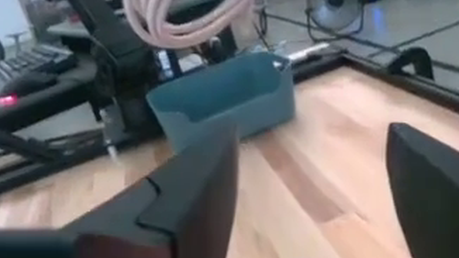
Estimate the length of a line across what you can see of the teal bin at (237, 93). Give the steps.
Real size ~ 18.7 cm
Edges: (162, 126), (292, 78)
Apparent size = sqrt((292 - 162)**2 + (126 - 78)**2) = 139 px
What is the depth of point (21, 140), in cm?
67.2
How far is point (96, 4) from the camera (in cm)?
70.2
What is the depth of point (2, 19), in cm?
415.3
